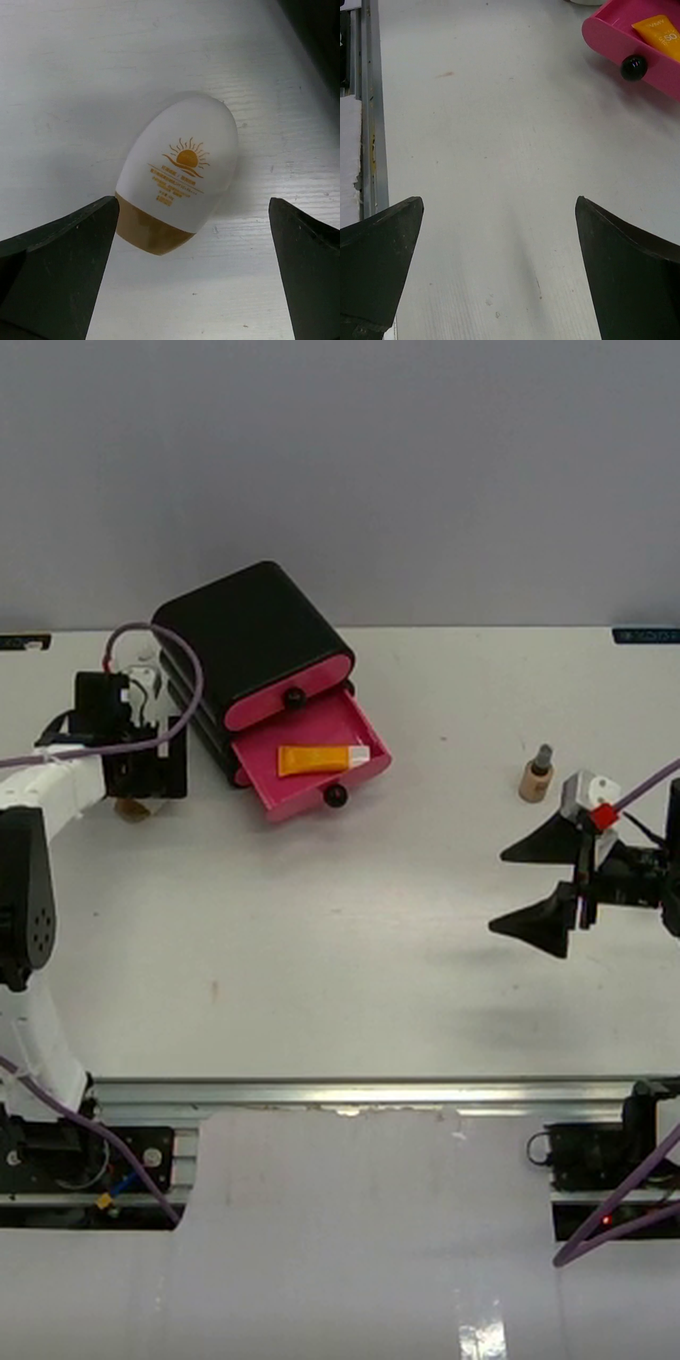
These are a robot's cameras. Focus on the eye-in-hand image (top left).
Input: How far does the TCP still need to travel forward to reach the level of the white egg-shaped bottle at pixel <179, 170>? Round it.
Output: 2 cm
